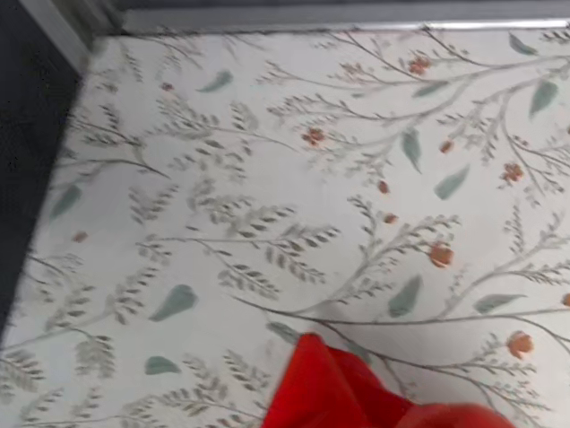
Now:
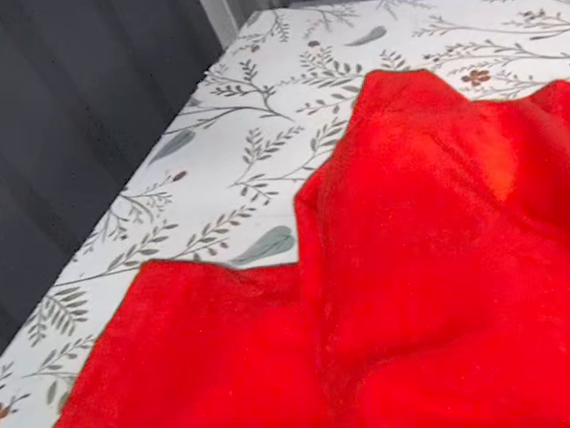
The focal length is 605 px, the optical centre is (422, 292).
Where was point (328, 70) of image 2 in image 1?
[187, 120]
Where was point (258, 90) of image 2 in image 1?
[127, 140]
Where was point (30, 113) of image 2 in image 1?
out of view
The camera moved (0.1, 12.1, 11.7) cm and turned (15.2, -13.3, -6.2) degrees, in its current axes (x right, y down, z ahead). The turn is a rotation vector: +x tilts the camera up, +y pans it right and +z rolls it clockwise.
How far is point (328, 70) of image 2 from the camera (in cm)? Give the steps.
Same point in image 1: (187, 120)
Lens distortion: small, but non-square pixels can throw off triangulation
Depth: about 36.7 cm
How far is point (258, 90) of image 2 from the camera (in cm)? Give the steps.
Same point in image 1: (127, 140)
Lens distortion: small, but non-square pixels can throw off triangulation
Depth: about 37.2 cm
